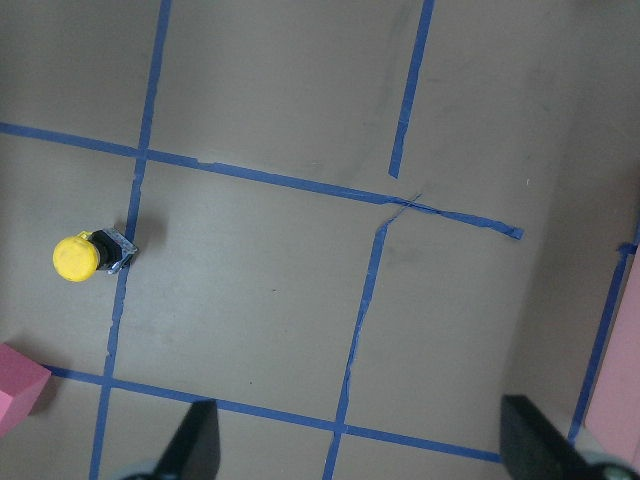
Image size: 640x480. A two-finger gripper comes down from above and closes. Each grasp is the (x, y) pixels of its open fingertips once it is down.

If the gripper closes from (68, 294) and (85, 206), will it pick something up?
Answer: Yes

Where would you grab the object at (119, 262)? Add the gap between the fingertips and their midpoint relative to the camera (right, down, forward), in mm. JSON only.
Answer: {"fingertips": [[56, 227], [125, 283]], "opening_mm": 80, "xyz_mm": [-208, 12, 420]}

